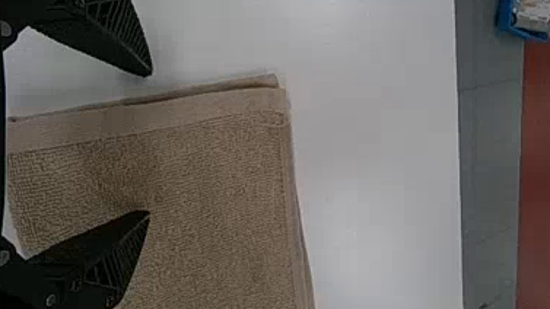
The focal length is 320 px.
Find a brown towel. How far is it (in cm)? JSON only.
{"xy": [180, 155], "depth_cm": 19.9}
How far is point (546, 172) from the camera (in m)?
1.825
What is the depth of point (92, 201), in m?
0.184
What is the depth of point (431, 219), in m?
0.300
